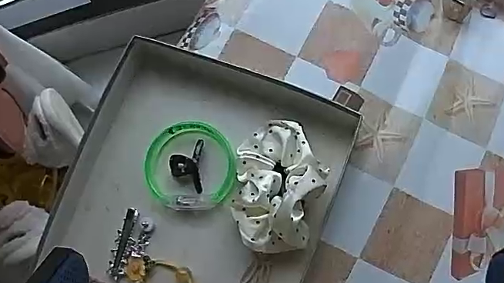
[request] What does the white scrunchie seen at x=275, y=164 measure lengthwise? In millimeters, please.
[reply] 104 millimeters
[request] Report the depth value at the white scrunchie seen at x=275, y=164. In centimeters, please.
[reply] 37.5 centimeters
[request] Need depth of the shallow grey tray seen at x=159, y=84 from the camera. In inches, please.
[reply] 16.5 inches
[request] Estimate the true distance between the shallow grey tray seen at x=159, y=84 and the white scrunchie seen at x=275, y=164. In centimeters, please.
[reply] 13.3 centimeters
